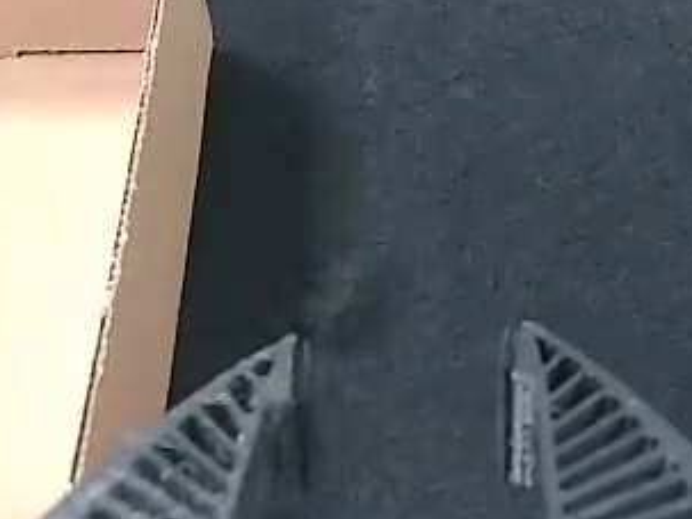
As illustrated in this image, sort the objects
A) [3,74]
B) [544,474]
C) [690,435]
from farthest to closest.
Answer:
[3,74] > [690,435] > [544,474]

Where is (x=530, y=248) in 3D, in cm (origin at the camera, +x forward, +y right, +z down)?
(23.4, 4.2, -0.3)

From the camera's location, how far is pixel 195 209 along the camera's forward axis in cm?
24.9

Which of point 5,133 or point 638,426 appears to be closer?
point 638,426

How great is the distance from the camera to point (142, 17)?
0.852 feet

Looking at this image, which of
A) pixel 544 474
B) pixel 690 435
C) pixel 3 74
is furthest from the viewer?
pixel 3 74

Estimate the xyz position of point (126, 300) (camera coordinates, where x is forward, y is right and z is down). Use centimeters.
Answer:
(17.6, -3.6, 0.7)

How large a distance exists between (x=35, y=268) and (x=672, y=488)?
7.03 inches

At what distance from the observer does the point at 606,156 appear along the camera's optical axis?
9.62 inches

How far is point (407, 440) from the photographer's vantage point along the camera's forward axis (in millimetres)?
217

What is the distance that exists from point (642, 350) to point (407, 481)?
0.057 m

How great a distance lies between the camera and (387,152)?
0.251 meters

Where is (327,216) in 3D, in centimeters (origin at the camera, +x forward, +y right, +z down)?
(24.5, -0.4, -1.0)

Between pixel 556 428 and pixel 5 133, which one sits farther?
pixel 5 133

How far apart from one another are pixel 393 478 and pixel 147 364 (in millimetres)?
57

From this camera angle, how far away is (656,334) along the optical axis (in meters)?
0.222

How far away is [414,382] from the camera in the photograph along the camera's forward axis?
0.222m

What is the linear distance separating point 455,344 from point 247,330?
0.046 metres

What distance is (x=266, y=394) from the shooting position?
0.395 ft

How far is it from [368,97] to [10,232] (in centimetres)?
9.2

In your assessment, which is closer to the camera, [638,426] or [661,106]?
[638,426]

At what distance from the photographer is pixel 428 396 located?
22.1cm
